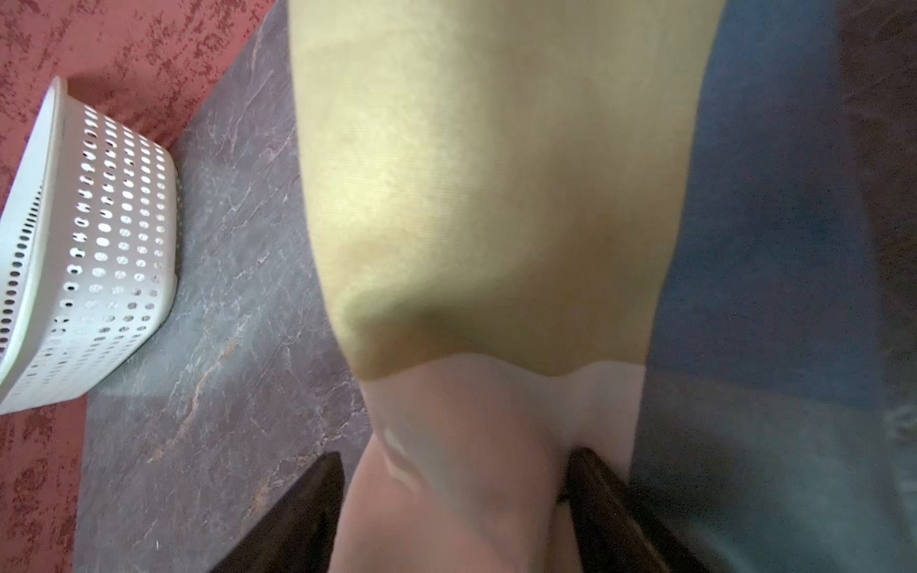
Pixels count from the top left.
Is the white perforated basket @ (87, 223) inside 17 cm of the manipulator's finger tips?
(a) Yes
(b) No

(b) No

